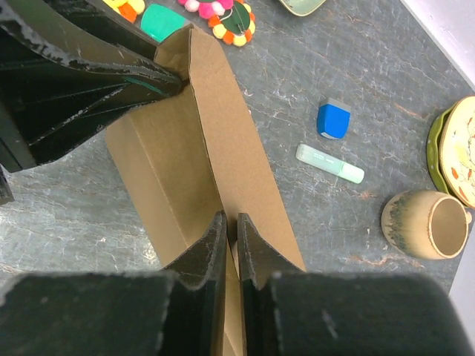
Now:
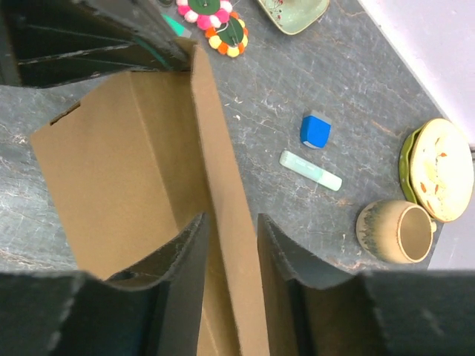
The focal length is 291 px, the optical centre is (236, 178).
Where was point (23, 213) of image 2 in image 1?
[30, 229]
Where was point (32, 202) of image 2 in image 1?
[38, 216]
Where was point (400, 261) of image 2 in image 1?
[431, 257]
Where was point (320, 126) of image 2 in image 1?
[339, 115]
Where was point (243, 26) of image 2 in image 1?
[249, 11]
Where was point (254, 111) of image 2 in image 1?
[266, 104]
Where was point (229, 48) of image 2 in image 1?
[235, 37]
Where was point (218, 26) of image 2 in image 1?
[222, 13]
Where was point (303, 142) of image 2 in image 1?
[320, 134]
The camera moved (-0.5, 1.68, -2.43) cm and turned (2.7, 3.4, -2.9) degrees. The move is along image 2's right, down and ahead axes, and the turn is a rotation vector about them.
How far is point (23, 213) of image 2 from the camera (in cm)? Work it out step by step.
Same point in image 1: (30, 229)
Lens distortion: small
With the camera's turn undone = (30, 229) rotated by (-2.7, -3.4, 2.9) degrees = (-2, 234)
Parallax in x = -2 - 23 = -25 px
Pixels from centre = -2 - 236 = -238 px
Depth = (focal length * move right - pixels from centre * move ahead) / parallax = (291 * (-0.5) - (-238) * (-2.43)) / (-25) = (-145.5 - 578.34) / (-25) = -723.84 / (-25) = 29.0 cm
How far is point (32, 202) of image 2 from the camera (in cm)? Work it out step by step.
Same point in image 1: (38, 216)
Lens distortion: small
With the camera's turn undone = (38, 216) rotated by (-2.7, -3.4, 2.9) degrees = (8, 221)
Parallax in x = 8 - 32 = -24 px
Pixels from centre = 8 - 236 = -228 px
Depth = (focal length * move right - pixels from centre * move ahead) / parallax = (291 * (-0.5) - (-228) * (-2.43)) / (-24) = (-145.5 - 554.04) / (-24) = -699.54 / (-24) = 29.1 cm
